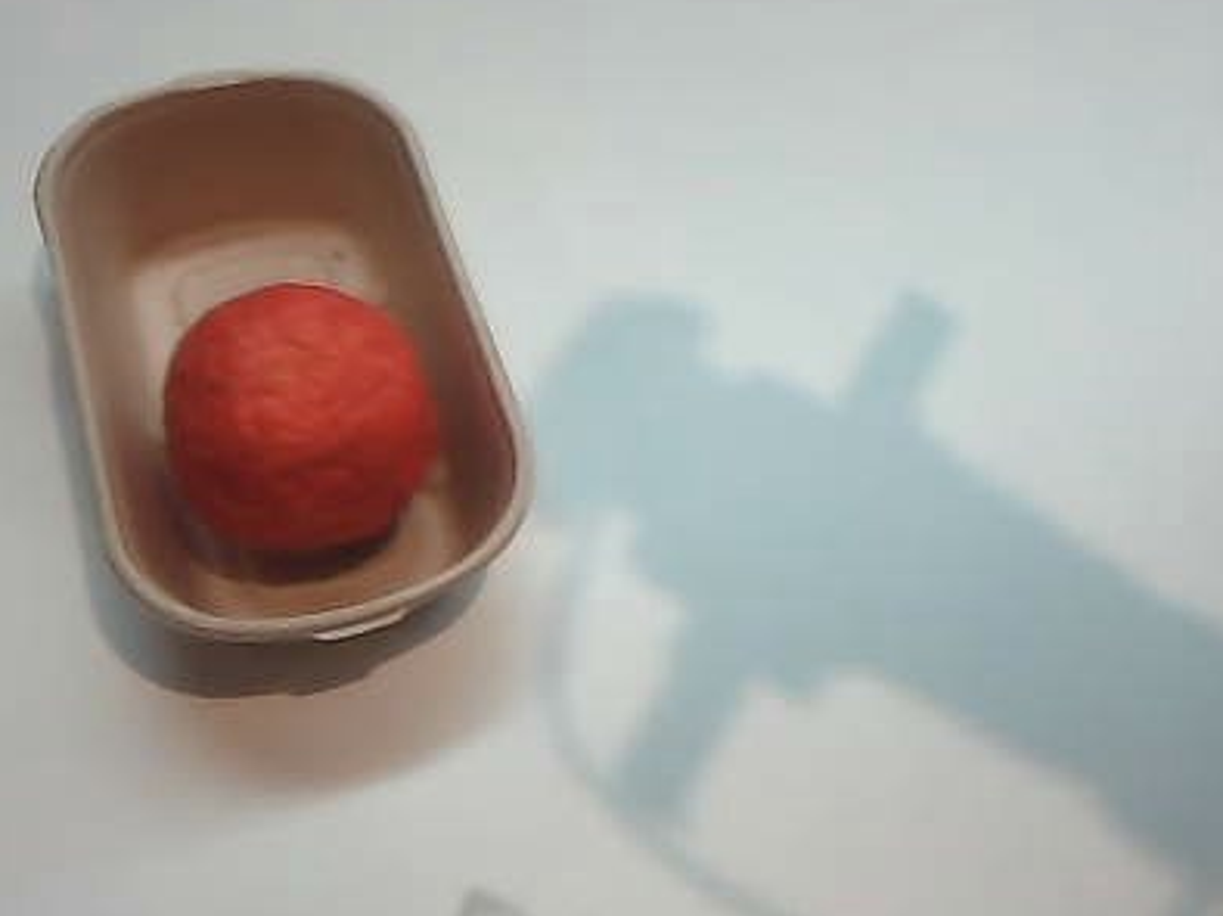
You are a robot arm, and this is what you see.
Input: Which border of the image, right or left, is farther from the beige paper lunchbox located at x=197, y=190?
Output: right
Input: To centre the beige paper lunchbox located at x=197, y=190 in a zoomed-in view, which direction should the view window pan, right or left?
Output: left
